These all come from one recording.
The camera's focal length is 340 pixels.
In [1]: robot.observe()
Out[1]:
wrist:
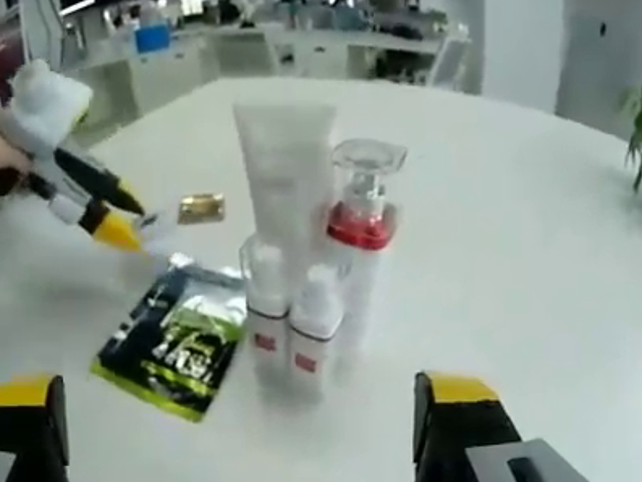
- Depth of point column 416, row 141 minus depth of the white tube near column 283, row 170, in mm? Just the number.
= 437
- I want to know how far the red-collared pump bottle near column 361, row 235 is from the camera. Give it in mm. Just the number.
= 188
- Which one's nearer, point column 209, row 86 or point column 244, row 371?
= point column 244, row 371
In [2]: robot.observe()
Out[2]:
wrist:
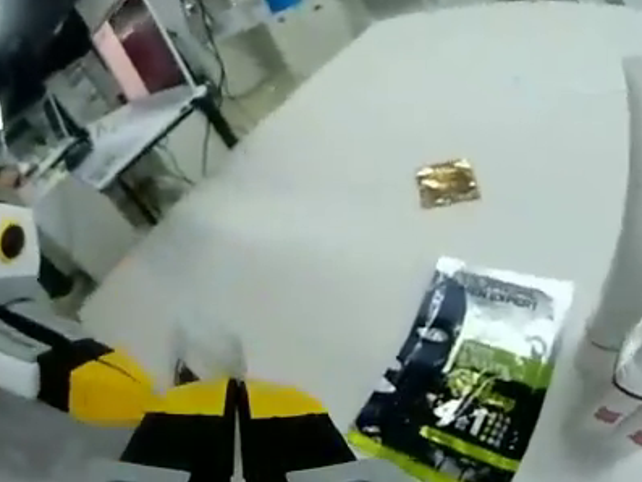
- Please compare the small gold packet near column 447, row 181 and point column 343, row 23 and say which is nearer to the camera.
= small gold packet near column 447, row 181
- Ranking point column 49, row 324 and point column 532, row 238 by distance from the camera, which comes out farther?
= point column 532, row 238
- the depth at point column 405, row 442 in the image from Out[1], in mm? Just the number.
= 212
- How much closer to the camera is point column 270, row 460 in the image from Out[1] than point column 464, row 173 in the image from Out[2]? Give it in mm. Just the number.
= 142
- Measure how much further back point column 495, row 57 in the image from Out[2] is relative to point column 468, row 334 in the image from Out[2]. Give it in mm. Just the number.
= 279
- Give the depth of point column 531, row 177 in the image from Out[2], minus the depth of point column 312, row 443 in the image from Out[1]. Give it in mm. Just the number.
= 89
